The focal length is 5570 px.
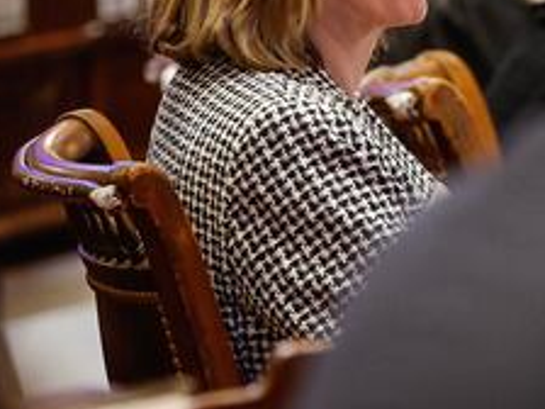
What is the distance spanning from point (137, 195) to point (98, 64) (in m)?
5.90

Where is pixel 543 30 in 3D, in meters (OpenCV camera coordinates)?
(0.36, -0.23, 7.44)

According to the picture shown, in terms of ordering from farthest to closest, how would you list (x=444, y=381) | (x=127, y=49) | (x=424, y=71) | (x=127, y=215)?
1. (x=127, y=49)
2. (x=424, y=71)
3. (x=127, y=215)
4. (x=444, y=381)

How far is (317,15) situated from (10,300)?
6.08m

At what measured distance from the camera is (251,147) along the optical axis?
544 cm

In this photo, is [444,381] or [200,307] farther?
[200,307]

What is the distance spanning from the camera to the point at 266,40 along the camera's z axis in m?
5.72

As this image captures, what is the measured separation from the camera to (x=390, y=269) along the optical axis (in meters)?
3.38

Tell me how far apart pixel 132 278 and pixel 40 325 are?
6213 mm

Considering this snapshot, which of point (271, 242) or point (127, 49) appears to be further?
point (127, 49)

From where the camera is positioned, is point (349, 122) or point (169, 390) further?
point (349, 122)

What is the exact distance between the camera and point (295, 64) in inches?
225

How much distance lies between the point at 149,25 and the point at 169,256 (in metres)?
0.82

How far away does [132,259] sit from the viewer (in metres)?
5.40

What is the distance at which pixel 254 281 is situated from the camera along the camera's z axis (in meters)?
5.42

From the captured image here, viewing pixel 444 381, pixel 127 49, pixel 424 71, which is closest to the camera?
pixel 444 381

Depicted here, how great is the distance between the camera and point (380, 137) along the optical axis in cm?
557

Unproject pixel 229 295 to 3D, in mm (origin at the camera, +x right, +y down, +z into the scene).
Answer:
(-42, 90, 5516)

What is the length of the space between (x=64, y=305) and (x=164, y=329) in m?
6.61

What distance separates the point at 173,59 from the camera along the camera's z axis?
5.79m

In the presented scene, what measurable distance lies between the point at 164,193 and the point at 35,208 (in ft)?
18.9

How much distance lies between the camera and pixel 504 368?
3.14 meters

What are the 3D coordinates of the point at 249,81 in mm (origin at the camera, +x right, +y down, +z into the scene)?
(-23, -124, 5602)
